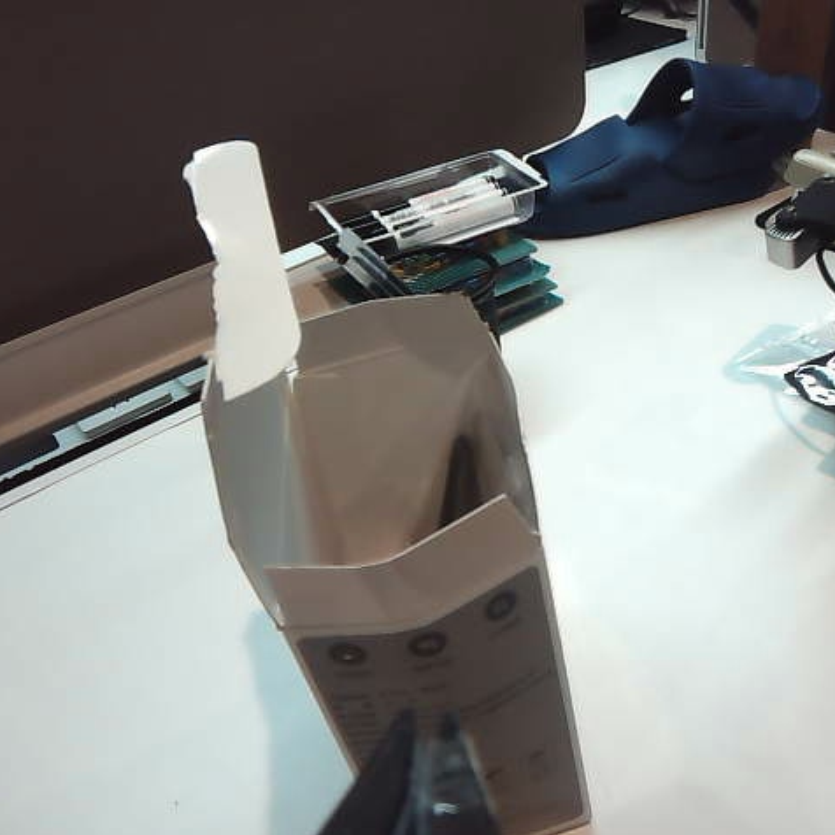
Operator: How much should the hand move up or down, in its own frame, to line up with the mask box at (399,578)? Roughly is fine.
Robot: 0.06 meters down.
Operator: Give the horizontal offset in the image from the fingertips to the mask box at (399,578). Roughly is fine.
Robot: 0.02 meters to the left.
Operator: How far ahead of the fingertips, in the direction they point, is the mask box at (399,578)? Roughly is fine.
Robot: 0.10 meters.
